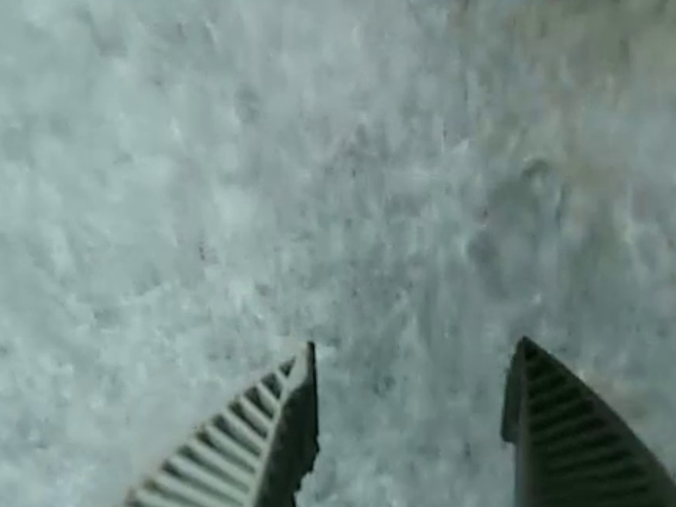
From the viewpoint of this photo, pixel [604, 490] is 3.5 inches away.
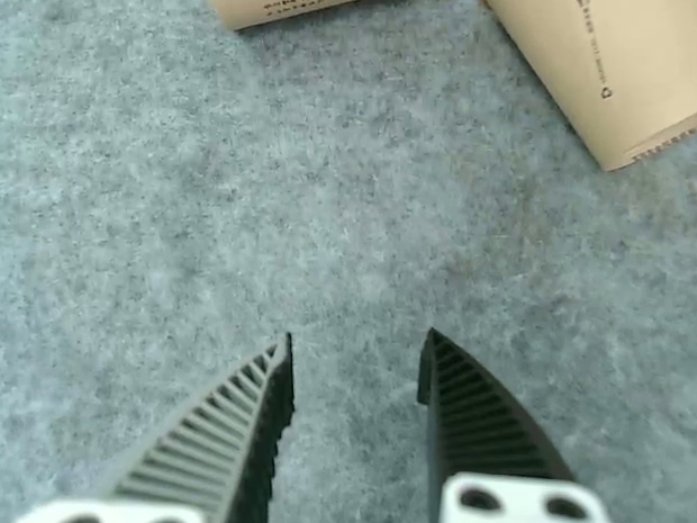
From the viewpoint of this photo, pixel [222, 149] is 7.5 inches away.
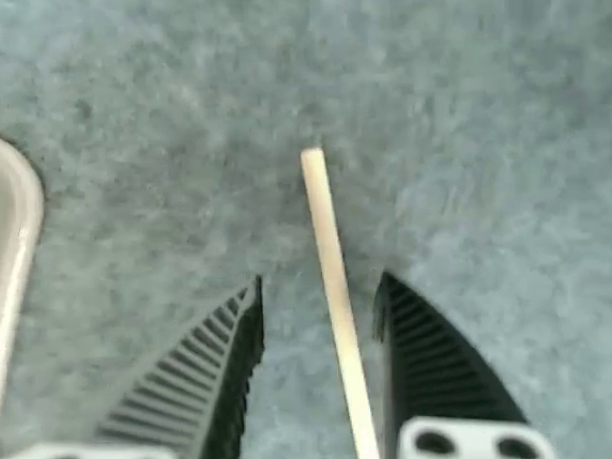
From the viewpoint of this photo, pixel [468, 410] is 3.4 inches away.
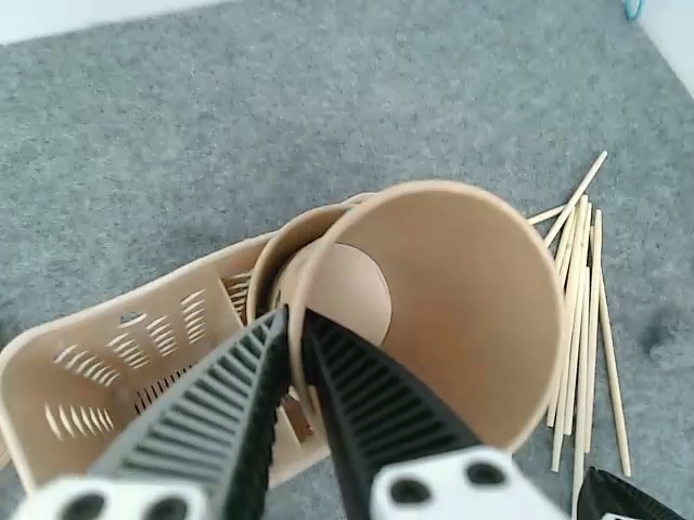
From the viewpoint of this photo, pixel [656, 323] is 15.0 inches away.
